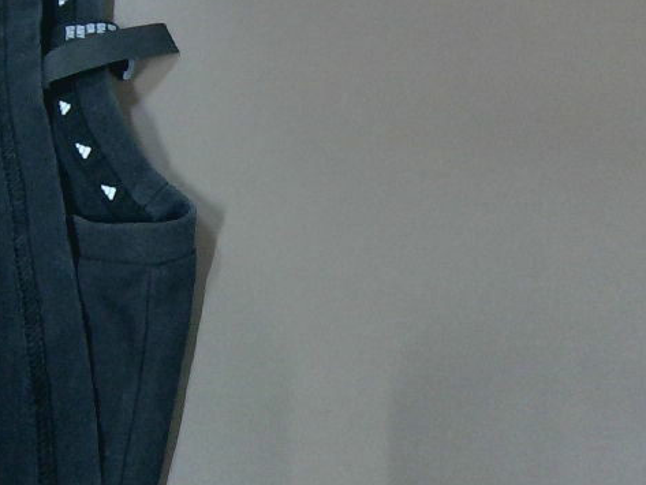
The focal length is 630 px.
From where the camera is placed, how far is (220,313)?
9.69 inches

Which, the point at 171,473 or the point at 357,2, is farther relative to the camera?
the point at 357,2

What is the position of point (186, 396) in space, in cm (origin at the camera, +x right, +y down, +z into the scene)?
(-5.1, 5.8, 23.9)

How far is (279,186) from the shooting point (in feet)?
0.841

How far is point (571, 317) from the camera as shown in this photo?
0.795 feet

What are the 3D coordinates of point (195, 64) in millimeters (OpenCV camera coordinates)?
(-55, -77, 269)

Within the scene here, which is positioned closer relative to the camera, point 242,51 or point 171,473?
point 171,473

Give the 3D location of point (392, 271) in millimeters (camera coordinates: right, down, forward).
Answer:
(27, 11, 248)

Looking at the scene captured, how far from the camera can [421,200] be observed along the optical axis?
0.834ft

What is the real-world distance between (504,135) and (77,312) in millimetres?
181

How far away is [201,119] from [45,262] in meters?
0.084

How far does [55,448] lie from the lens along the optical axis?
8.84 inches

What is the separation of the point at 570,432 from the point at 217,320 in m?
0.137

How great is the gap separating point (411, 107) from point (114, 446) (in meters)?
0.174

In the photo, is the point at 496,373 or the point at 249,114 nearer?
the point at 496,373

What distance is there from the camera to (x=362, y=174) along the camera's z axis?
0.257 meters

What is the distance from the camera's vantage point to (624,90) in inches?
10.28

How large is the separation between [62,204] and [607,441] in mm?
222

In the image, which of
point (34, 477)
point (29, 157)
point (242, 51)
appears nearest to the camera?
point (34, 477)

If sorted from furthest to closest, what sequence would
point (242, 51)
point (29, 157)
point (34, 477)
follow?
point (242, 51) > point (29, 157) > point (34, 477)

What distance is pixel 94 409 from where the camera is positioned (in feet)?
0.745

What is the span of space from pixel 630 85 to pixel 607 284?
0.086 metres

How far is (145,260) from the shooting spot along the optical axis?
24.2 cm
